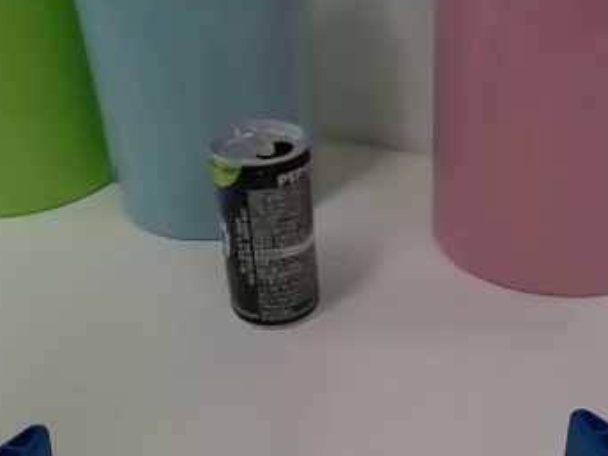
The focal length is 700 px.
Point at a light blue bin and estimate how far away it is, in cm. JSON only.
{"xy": [191, 43], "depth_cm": 40.8}
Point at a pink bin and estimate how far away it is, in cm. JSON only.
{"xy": [587, 60], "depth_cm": 32.5}
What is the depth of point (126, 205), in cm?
50.6
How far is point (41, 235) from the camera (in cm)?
50.0
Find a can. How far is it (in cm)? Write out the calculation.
Pixel: (267, 221)
Edges: (257, 120), (271, 325)
Size in the image = sqrt((271 - 257)^2 + (325 - 120)^2) = 205 px
Real size: about 11.2 cm
Depth = focal length * real size / size in the image = 700 * 11.2 / 205 = 38.2 cm
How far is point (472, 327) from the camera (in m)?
0.380
